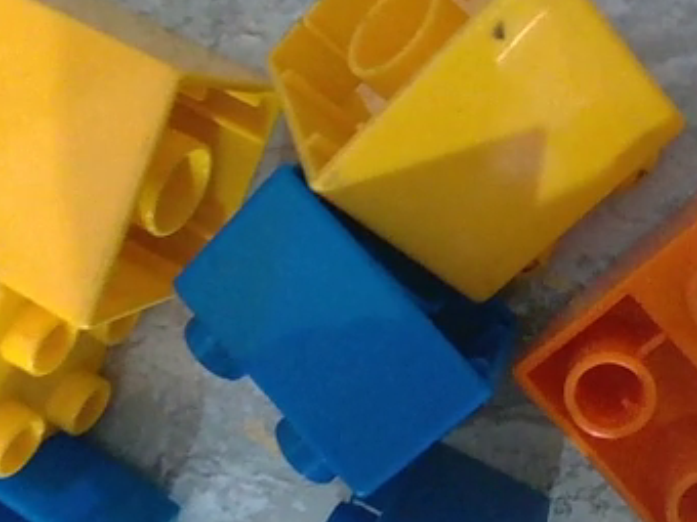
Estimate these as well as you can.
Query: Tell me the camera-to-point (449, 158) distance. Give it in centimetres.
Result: 8.2
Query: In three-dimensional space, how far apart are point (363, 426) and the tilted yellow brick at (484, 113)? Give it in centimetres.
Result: 3.4
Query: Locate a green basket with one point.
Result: not found
